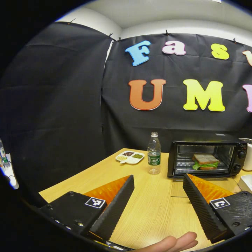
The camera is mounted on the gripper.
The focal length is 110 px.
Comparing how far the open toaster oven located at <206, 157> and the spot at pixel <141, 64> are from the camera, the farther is the spot at pixel <141, 64>.
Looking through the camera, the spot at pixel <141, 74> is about 86 centimeters away.
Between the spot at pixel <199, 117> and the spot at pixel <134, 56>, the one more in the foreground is the spot at pixel <199, 117>.
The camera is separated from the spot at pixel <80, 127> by 84 centimeters.
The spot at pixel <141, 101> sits 88 centimeters from the camera.
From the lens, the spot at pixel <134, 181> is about 42 centimeters away.
